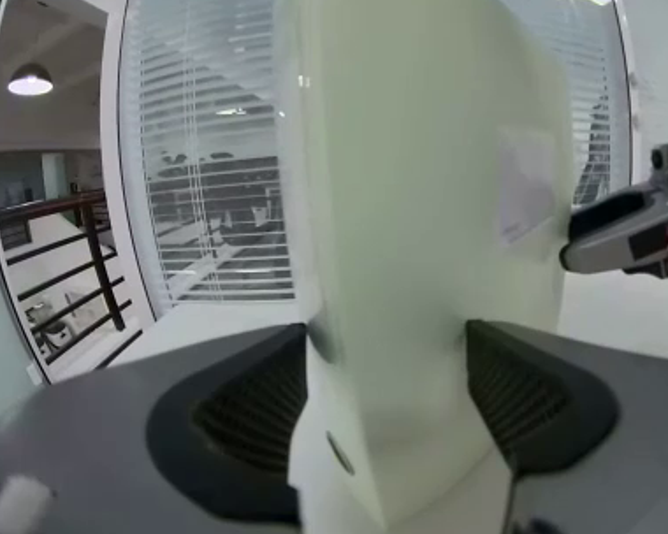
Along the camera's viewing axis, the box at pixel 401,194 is 0.072 meters out.
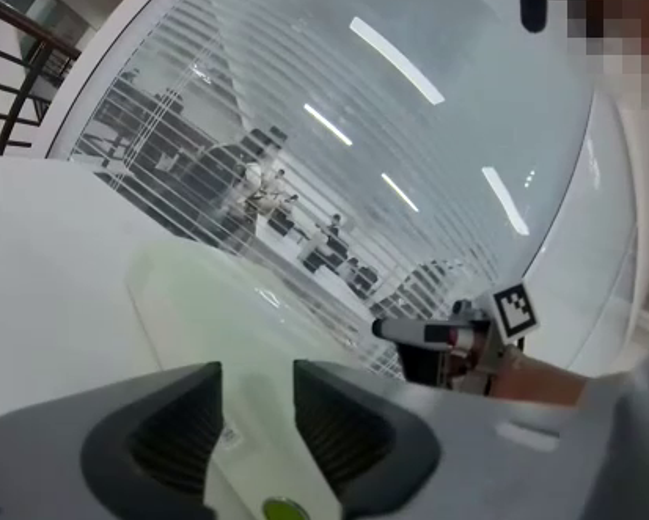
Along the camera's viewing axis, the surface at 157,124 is 0.314 meters out.
